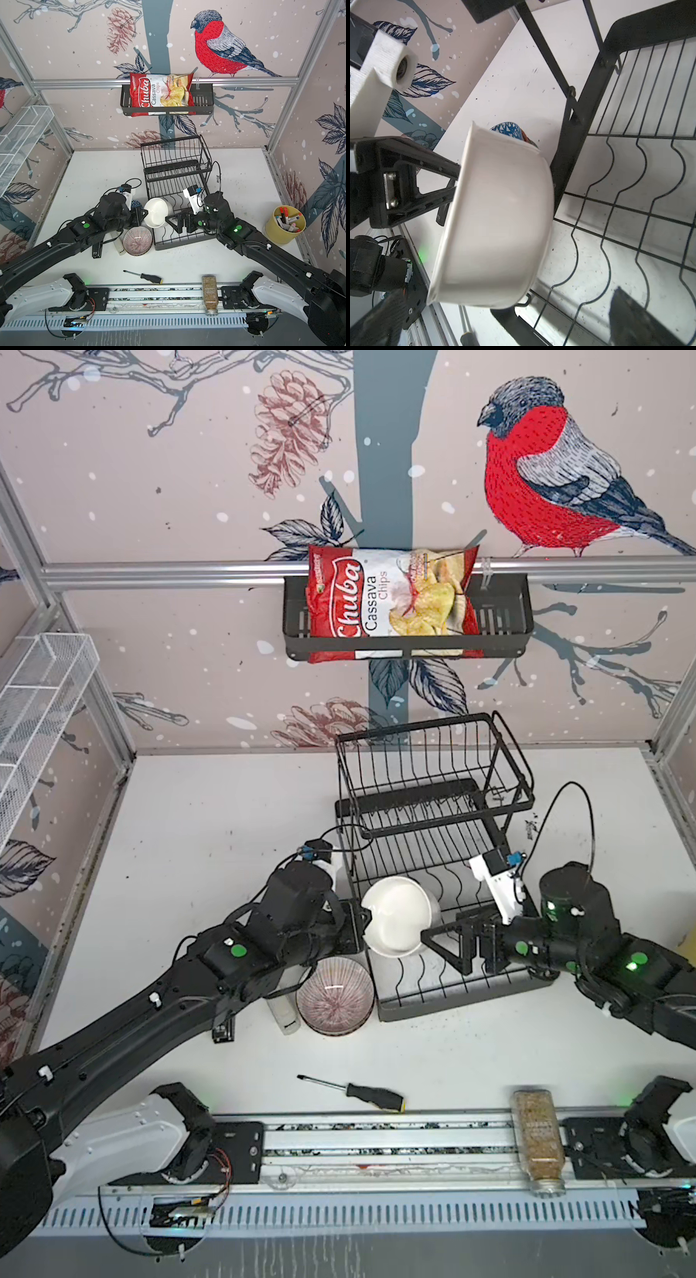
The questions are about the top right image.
**Teleop here, how wide is the bowl near [493, 217] so I can set the jaws in centimeters? Answer in JSON.**
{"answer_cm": 5.1}

